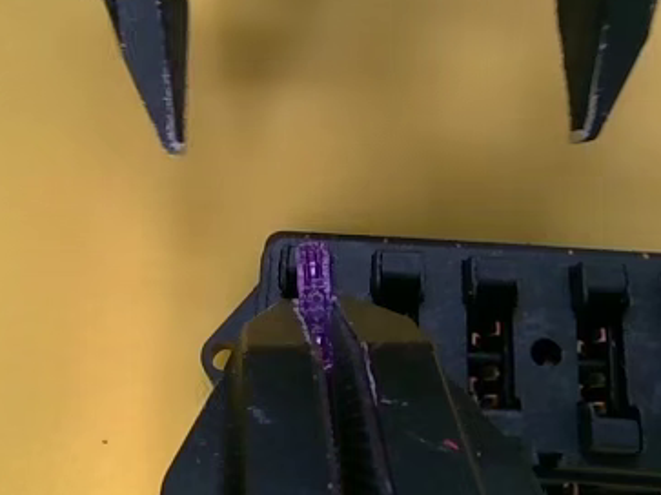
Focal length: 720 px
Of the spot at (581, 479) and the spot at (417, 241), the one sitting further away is the spot at (417, 241).
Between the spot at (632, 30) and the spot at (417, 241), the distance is 2 inches.
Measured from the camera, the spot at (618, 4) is 5 inches away.
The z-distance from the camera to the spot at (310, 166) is 6 inches.
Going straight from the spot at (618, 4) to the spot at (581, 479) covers 3 inches.
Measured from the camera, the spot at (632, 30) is 5 inches away.
